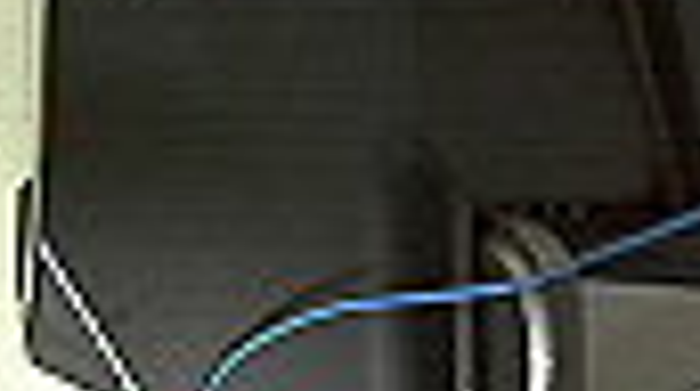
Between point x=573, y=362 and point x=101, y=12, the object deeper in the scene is point x=101, y=12.
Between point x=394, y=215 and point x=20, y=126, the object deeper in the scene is point x=20, y=126.
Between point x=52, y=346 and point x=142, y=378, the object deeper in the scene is point x=52, y=346.
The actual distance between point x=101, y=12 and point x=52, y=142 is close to 8.0 cm.
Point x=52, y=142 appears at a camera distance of 38.7 cm.
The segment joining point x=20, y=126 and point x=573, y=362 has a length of 52.4 cm.
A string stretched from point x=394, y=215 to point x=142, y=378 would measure 16.2 cm.
